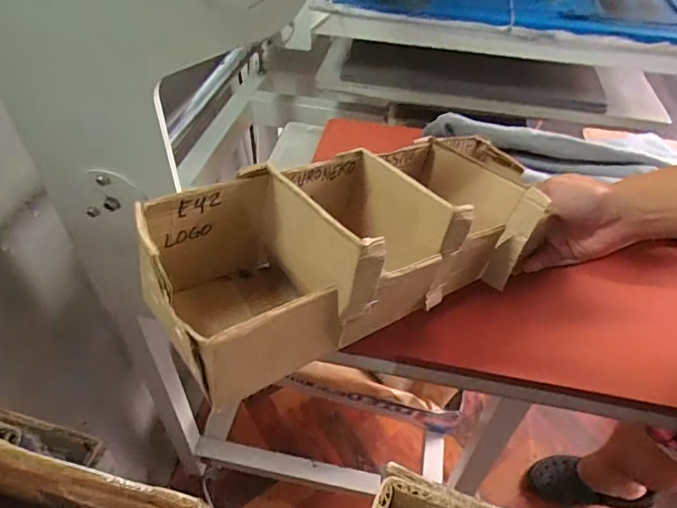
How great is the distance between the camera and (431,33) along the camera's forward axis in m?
0.76

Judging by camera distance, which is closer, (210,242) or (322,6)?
(210,242)

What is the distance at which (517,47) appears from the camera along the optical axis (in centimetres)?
73.1

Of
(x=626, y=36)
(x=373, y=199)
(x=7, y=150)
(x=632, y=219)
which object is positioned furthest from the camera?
(x=626, y=36)

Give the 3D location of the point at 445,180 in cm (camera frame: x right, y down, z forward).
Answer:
(10.2, -7.0, 46.7)

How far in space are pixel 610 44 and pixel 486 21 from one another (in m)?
0.18

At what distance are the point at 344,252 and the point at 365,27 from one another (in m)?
0.59

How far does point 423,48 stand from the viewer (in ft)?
2.53

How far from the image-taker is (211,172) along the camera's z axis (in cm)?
95.1

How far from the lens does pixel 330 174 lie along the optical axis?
1.300ft

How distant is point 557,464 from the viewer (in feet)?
3.93

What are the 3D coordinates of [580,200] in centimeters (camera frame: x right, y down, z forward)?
(23.3, -5.1, 47.4)

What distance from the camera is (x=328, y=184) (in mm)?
401

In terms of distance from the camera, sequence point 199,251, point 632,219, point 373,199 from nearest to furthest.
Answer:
point 199,251
point 373,199
point 632,219

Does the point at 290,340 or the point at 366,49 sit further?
the point at 366,49

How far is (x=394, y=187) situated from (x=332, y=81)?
552 mm

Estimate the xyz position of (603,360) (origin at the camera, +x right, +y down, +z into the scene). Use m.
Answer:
(0.243, 0.098, 0.452)

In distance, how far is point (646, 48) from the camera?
27.89 inches

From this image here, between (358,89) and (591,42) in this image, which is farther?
(358,89)

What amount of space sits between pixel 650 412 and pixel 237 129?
82.0cm

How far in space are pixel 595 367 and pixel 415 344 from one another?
163 millimetres

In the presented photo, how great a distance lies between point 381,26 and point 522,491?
110.9cm

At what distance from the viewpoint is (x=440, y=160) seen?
1.537 ft
